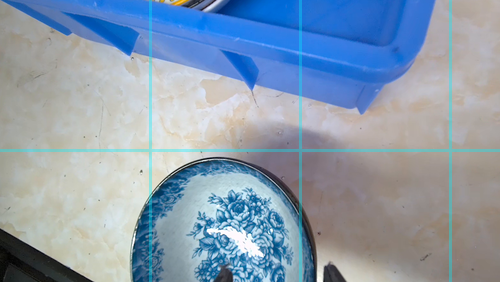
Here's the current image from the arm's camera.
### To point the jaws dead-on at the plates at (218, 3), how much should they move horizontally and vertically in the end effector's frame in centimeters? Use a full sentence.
Centering the claw on the plates at (218, 3) means moving it 4.6 cm left and 11.2 cm up.

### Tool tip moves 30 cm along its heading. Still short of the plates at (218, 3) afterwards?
no

